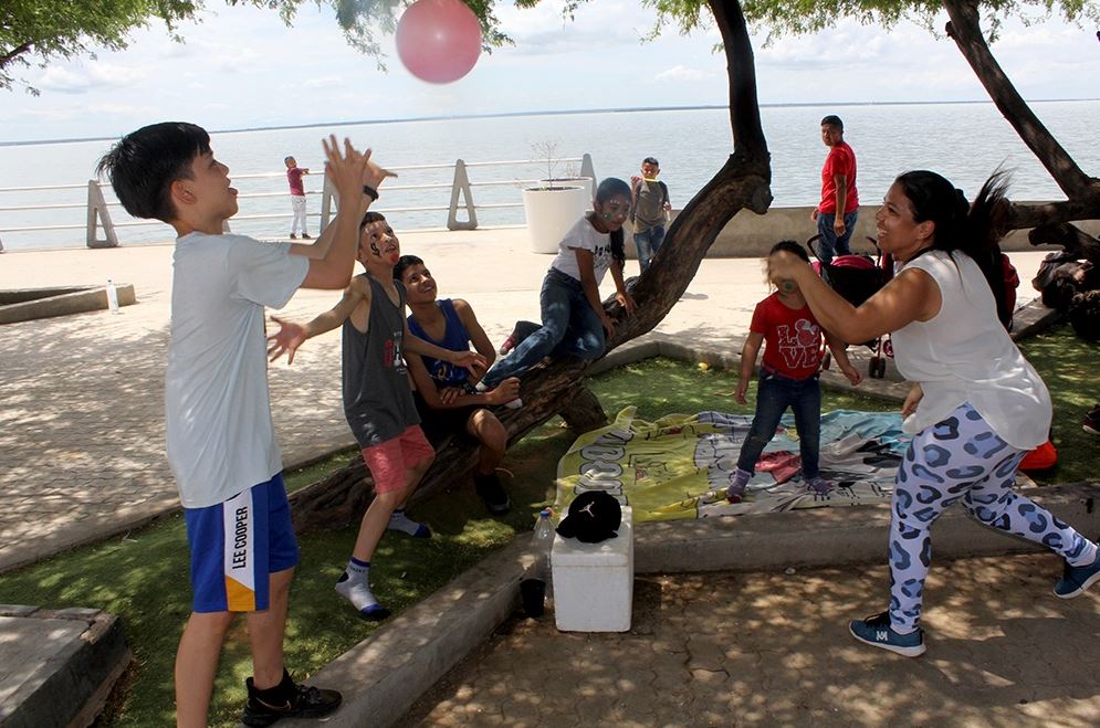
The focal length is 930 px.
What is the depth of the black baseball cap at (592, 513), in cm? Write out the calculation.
Endpoints: (558, 523), (621, 523)
Physical size ~ 28.1 cm
Size in pixels = 621 - 558 = 63 px
Distance = focal length * physical size / size in pixels = 930 * 28.1 / 63 = 414.8 cm
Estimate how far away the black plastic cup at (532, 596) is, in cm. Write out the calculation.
Endpoints: (533, 578), (530, 618)
Physical size ~ 18.4 cm
Size in pixels = sqrt((533 - 530)**2 + (618 - 578)**2) = 40 px
Distance = focal length * physical size / size in pixels = 930 * 18.4 / 40 = 427.8 cm
